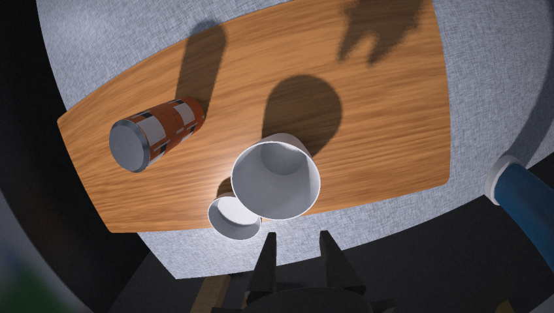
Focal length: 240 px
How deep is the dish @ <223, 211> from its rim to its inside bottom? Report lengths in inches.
0.9
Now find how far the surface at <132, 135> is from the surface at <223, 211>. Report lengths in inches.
8.3
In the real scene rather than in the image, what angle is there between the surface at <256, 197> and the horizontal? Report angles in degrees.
79
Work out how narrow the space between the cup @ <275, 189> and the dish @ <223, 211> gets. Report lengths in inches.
1.5
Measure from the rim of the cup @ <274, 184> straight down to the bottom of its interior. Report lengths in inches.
3.1
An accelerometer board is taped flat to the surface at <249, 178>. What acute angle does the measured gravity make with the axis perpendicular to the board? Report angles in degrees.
78
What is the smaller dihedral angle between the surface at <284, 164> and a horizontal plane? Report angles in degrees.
0
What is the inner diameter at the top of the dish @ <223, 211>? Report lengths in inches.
3.1
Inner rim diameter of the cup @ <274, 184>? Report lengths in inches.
3.6
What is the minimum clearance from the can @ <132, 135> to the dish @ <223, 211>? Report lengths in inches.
3.7
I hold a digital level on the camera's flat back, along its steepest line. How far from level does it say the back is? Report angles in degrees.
24
